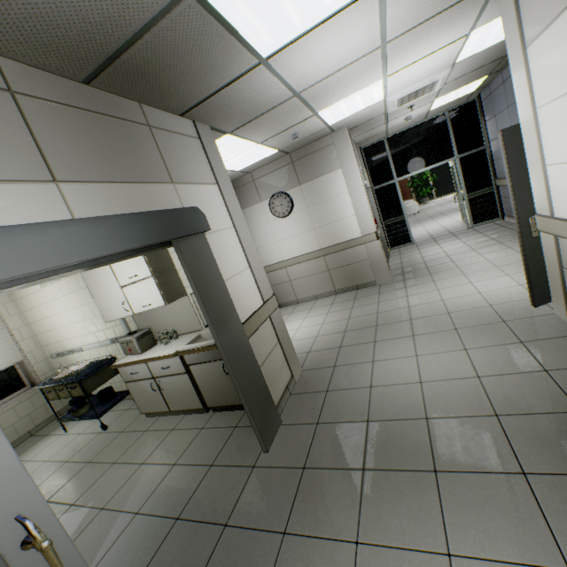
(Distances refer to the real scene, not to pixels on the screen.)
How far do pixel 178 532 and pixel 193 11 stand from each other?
3.62 meters

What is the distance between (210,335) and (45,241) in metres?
2.46

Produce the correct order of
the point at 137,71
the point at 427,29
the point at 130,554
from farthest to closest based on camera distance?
the point at 427,29, the point at 130,554, the point at 137,71

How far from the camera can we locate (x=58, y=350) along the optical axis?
5387 millimetres

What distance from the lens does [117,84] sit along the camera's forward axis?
207cm

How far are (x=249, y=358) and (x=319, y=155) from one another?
15.5 ft

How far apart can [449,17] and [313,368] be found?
13.7ft

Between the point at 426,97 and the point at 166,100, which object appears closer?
the point at 166,100

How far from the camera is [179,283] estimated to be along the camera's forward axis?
382 cm

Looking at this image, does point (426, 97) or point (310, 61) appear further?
point (426, 97)

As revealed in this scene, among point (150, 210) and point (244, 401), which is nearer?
point (150, 210)

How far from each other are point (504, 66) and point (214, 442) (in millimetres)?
8120

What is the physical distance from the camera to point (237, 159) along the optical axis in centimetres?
504

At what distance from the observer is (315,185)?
240 inches

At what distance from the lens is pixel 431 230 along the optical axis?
32.2 feet

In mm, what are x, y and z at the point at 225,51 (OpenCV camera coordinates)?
(-440, -1756, 2148)

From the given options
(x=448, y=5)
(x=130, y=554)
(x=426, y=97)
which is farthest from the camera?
(x=426, y=97)

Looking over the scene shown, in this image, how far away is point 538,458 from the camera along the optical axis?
5.95 feet

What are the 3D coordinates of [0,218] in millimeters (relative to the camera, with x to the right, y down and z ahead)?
(-1371, -315, 1373)

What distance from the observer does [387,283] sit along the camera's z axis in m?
6.17

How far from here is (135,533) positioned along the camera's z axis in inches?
92.1

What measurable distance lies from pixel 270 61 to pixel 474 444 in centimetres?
348

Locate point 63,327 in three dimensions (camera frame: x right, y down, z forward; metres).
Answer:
(-3.96, 0.79, 5.11)
